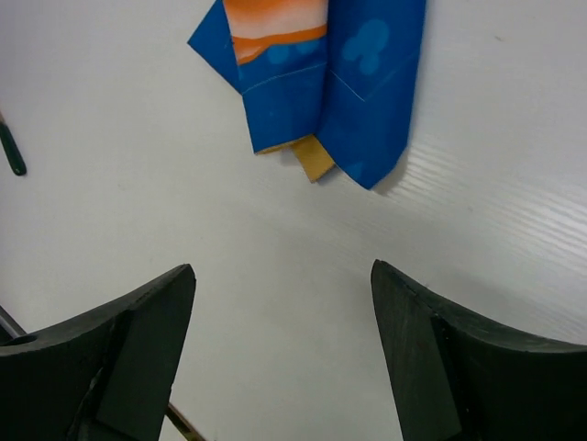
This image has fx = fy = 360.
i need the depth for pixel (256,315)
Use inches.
11.8 inches
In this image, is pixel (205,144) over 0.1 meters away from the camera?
Yes
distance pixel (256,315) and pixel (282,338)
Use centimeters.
2.9 centimeters
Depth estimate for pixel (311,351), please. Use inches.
10.9 inches
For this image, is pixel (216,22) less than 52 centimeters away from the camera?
Yes
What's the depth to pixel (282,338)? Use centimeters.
28.9 centimeters
